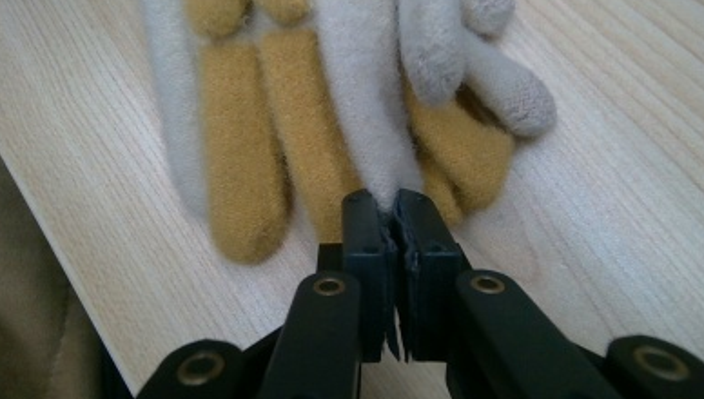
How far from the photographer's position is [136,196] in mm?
130

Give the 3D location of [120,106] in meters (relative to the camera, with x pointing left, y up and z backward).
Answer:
(0.081, 0.033, -0.136)

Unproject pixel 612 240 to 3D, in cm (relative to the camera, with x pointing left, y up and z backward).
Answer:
(-7.7, -1.2, -11.7)

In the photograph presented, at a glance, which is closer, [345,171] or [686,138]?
[345,171]

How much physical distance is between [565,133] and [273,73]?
92mm

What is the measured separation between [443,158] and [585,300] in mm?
61

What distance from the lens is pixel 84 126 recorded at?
13.6 cm

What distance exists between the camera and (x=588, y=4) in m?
0.13

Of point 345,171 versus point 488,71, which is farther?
point 488,71

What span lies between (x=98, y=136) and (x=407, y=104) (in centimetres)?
10.6

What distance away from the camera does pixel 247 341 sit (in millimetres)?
119

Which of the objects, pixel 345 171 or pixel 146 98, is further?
pixel 146 98

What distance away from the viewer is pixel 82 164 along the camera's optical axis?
0.13 metres

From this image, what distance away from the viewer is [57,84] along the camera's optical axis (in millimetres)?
140

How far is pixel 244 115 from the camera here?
12.0cm

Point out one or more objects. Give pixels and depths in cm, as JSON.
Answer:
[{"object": "glove", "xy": [365, 120], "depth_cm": 10.9}]

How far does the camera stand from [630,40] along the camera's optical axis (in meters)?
0.13

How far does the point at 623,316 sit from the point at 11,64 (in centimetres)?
22.2
